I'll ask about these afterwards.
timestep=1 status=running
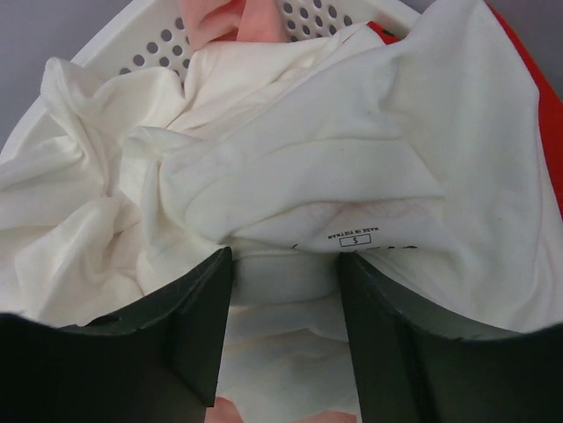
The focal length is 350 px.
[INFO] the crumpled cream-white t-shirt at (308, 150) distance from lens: 13.0 centimeters.
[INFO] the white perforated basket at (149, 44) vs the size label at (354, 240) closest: The size label.
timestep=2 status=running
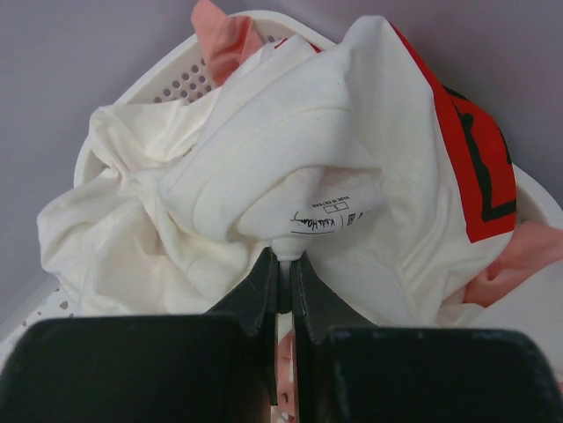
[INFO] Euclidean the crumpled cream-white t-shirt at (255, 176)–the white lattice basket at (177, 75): 22.5 centimeters.
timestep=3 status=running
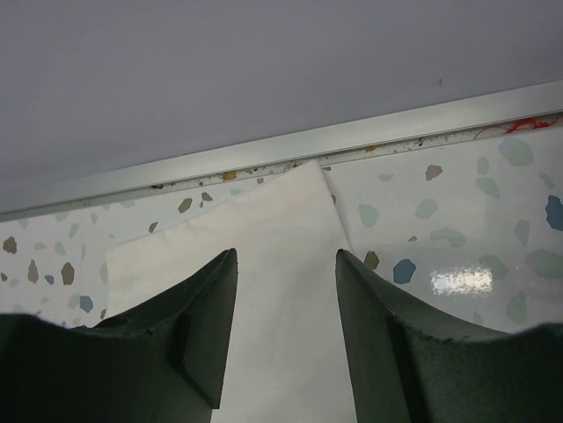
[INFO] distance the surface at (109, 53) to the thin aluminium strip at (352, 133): 16.4 centimeters.
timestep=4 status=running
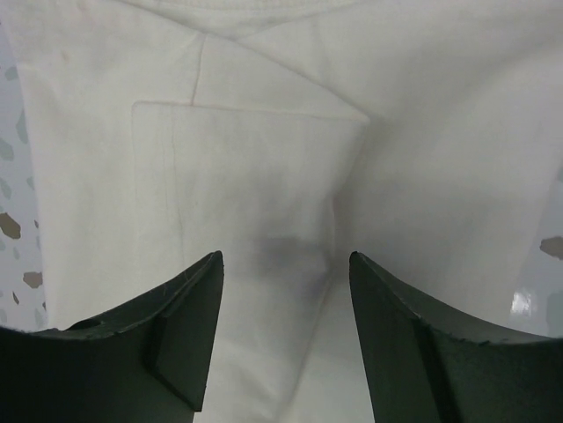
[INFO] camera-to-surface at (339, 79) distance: 14.5 centimeters.
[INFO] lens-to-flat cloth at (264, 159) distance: 16.3 centimeters.
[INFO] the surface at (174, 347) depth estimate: 8.5 centimeters.
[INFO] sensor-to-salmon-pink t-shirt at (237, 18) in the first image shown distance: 19.0 centimeters.
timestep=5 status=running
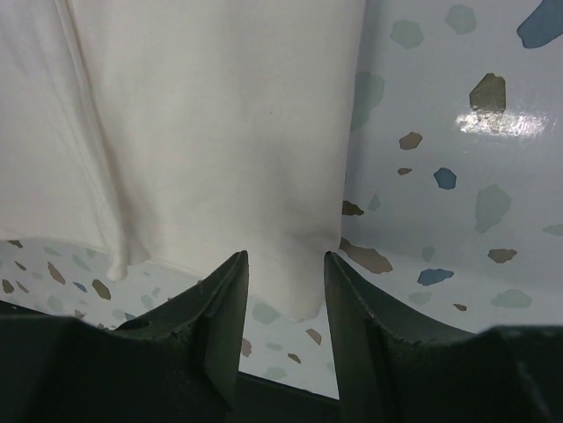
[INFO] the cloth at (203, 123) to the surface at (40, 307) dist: 25.2 centimeters.
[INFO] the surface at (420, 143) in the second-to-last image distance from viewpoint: 14.2 centimeters.
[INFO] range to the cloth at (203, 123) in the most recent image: 15.1 centimeters.
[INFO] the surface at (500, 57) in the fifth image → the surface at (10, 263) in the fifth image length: 33.9 centimeters.
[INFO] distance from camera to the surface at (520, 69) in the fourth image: 12.6 centimeters.
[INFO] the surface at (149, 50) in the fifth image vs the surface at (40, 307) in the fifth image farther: The surface at (40, 307) in the fifth image.
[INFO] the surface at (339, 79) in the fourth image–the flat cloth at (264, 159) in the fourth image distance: 4.8 centimeters.
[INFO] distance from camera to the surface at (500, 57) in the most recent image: 10.9 centimeters.
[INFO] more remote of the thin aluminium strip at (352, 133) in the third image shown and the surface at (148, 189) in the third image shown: The surface at (148, 189) in the third image shown.
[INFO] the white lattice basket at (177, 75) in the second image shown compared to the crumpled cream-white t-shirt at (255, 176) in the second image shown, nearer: The crumpled cream-white t-shirt.
